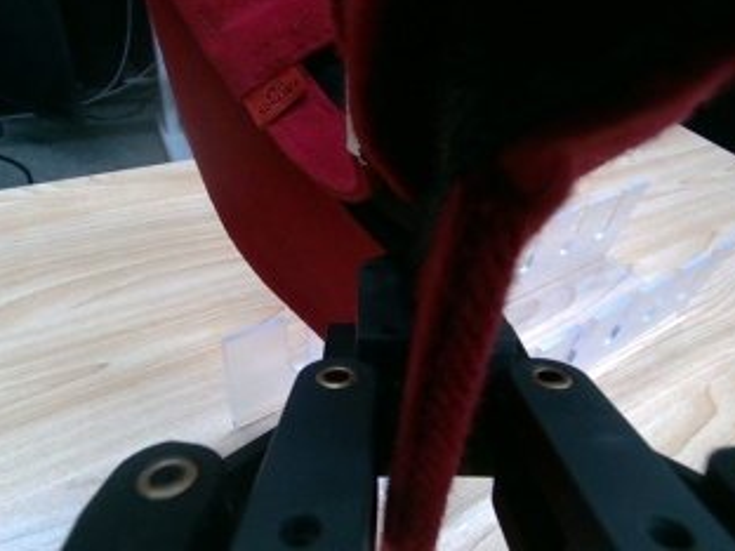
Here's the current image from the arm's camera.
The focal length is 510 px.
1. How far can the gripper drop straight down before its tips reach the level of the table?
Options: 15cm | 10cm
15cm
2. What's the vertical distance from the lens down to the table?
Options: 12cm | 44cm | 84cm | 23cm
23cm
